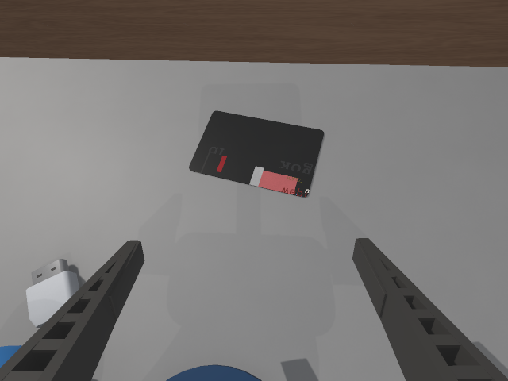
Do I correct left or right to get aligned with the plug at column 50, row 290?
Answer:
left
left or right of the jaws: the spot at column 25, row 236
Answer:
left
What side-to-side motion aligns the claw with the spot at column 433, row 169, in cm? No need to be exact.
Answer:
12 centimetres to the right
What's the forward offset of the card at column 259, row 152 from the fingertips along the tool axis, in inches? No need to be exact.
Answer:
4 inches
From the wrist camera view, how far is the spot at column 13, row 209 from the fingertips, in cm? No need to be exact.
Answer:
20 centimetres
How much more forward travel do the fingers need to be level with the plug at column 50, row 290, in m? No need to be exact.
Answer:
0.03 metres
